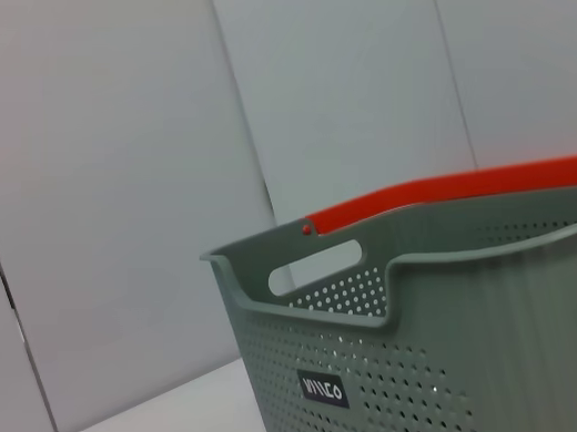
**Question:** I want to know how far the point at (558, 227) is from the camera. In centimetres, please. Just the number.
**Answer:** 55.6

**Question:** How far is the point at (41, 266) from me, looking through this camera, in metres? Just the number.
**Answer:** 0.869

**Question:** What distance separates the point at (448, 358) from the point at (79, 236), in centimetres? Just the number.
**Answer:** 65.4

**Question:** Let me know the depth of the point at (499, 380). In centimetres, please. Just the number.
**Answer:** 31.4

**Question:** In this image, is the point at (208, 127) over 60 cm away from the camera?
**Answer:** yep

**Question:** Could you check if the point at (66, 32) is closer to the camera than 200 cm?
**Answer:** yep

